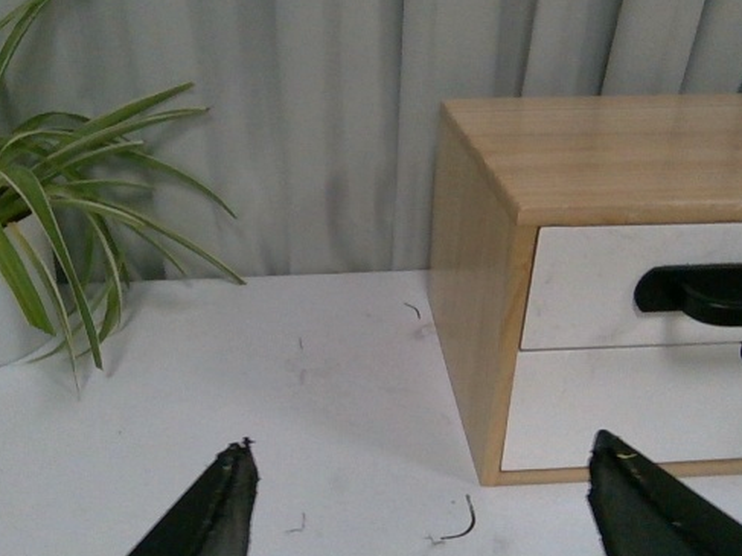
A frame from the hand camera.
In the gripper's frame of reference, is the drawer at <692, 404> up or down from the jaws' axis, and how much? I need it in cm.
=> 17.4 centimeters down
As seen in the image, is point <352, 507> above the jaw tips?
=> no
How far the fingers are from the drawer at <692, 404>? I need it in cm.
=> 34.9 centimeters
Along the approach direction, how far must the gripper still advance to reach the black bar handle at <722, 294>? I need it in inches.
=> 7.8 inches
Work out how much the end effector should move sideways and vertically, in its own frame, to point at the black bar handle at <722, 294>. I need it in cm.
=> 18.6 centimeters to the right, 8.2 centimeters down
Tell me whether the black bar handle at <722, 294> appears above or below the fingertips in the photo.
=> above
